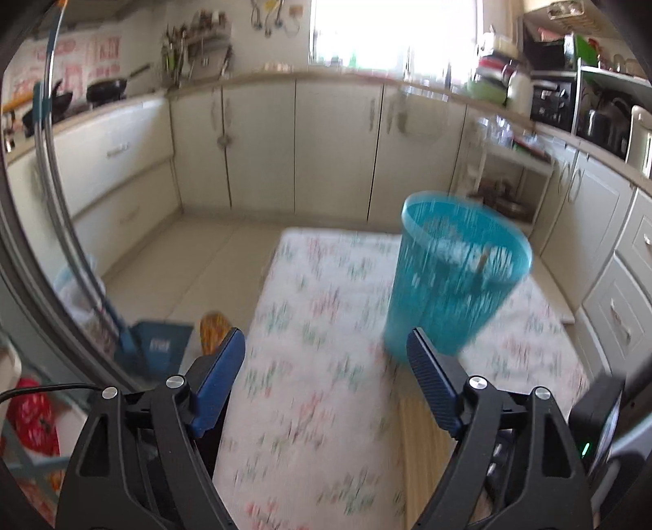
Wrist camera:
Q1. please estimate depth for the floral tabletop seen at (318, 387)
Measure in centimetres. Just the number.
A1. 23.2

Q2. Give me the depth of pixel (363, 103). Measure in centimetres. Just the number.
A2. 87.9

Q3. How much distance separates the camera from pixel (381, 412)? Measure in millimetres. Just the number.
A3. 212

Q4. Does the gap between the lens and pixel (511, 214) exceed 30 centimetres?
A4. Yep

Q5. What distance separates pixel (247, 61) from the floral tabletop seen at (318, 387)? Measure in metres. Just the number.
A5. 1.809

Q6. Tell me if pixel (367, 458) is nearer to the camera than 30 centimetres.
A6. Yep

